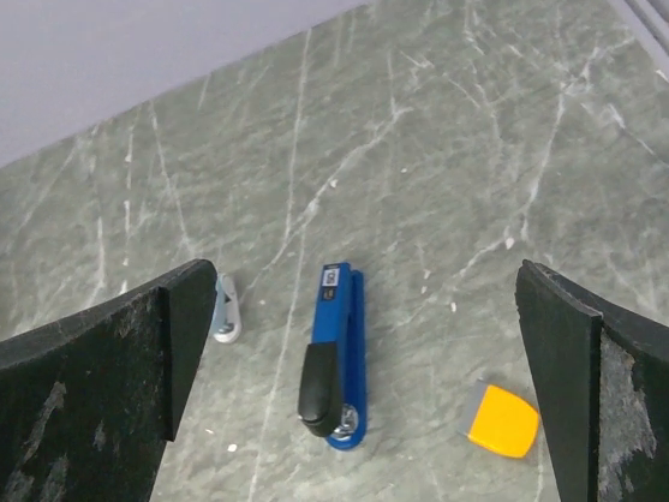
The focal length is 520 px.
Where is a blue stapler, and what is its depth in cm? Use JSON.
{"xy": [334, 381], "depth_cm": 39.0}
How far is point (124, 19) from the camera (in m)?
0.620
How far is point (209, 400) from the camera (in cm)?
47.8
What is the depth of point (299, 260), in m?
0.520
